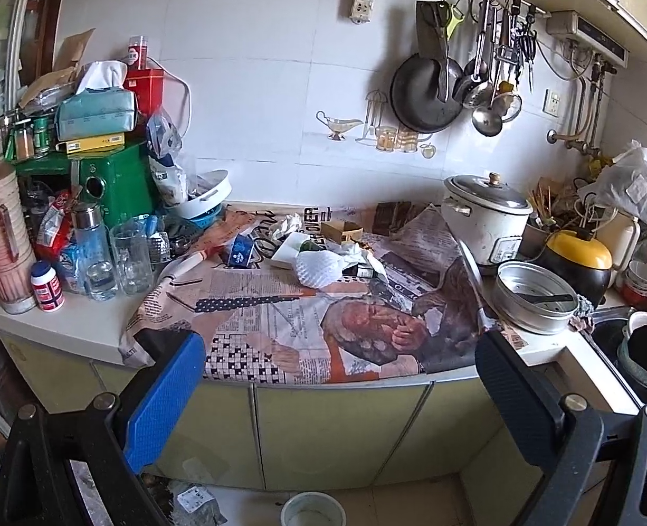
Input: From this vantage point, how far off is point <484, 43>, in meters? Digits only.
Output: 0.649
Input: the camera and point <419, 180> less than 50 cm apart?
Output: no
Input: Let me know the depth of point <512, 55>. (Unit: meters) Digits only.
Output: 0.651
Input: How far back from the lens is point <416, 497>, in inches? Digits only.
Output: 34.7
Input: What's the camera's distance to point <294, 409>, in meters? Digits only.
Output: 0.574
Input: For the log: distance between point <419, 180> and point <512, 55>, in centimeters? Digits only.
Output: 48.9
